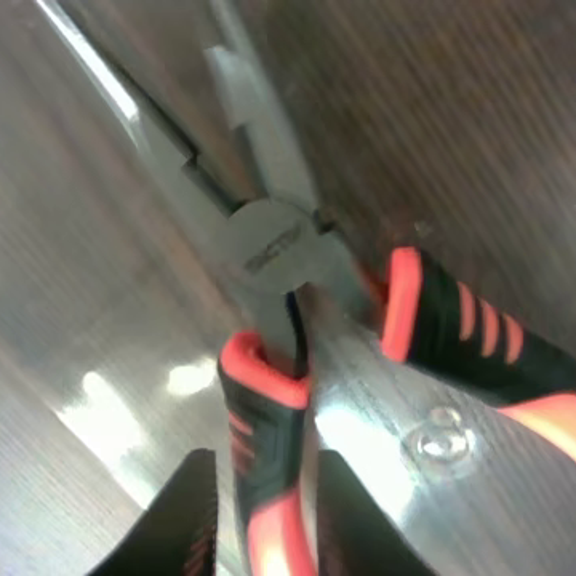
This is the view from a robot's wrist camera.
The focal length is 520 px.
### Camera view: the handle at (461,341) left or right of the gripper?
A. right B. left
A

